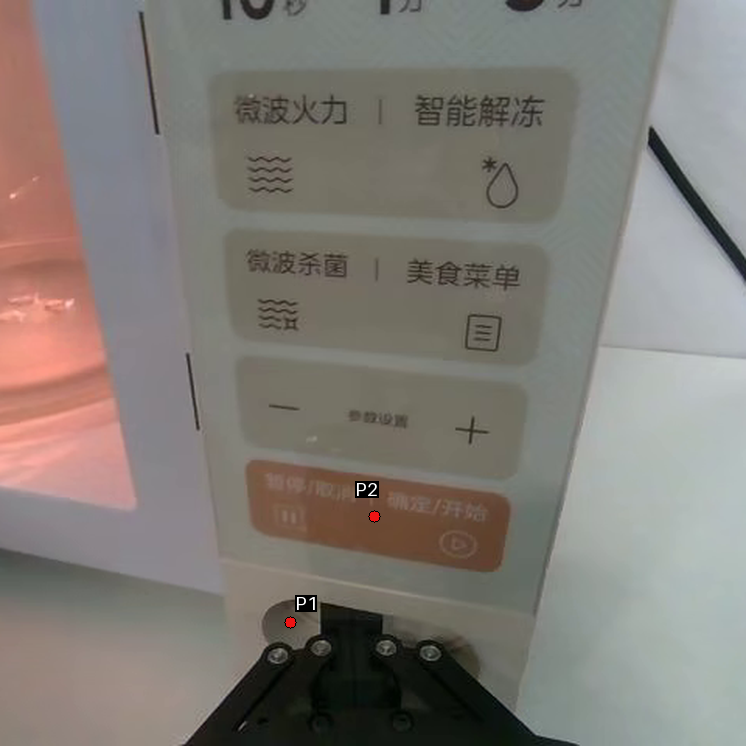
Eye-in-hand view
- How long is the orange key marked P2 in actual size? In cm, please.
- approximately 5.9 centimetres
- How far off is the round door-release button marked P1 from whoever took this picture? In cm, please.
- approximately 17.4 centimetres
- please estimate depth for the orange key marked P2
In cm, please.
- approximately 13.8 centimetres
